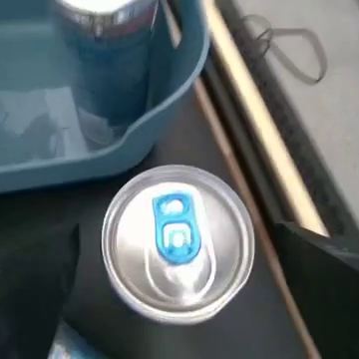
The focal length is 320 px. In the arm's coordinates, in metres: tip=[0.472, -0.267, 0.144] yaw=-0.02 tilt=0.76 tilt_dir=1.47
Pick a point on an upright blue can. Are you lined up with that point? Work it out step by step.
Upright blue can: pixel (179, 244)
Going straight down, the gripper lands at: (176, 238)
Offset right in the image: about 0.000 m
Offset up in the image: about -0.002 m
Image right, in the arm's axes = (cos(yaw), sin(yaw)) = (cos(-0.02), sin(-0.02)) = (1.000, -0.020)
Image up, in the arm's axes = (-sin(yaw), cos(yaw)) = (0.020, 1.000)
Move = offset right * image right + offset up * image up = 0.000 * (1.000, -0.020) + (-0.002) * (0.020, 1.000) = (0.000, -0.002) m
New position = tip + move = (0.472, -0.267) + (0.000, -0.002) = (0.472, -0.269) m
Distance to move = sqrt(0.000^2 + (-0.002)^2) = 0.002 m
Lined up (within 0.02 m)? 0.002 < 0.02, so yes
